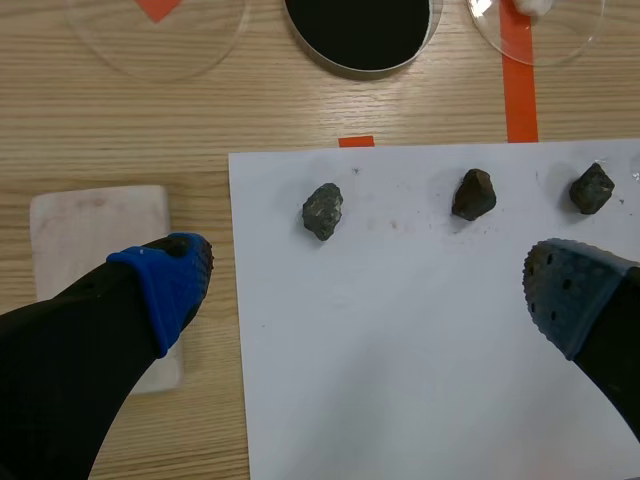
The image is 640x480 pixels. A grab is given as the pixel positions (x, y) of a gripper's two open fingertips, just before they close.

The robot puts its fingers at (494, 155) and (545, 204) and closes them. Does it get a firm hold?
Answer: No

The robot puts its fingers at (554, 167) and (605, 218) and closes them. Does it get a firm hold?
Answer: Yes

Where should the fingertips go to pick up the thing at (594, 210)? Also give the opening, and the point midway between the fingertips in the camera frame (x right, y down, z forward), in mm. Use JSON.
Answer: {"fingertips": [[573, 150], [588, 232]], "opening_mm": 50, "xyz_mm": [155, -34, 235]}

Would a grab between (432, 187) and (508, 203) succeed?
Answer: Yes

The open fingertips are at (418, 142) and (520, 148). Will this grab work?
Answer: No

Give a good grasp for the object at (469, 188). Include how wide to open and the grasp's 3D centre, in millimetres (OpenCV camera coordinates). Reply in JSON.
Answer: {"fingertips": [[438, 190], [502, 202]], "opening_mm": 40, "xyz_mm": [84, -29, 225]}

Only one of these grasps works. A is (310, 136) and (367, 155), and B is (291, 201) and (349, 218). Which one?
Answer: B

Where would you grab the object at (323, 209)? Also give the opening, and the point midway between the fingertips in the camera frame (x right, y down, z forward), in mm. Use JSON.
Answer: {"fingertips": [[281, 209], [357, 214]], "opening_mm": 41, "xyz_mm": [-2, -19, 212]}

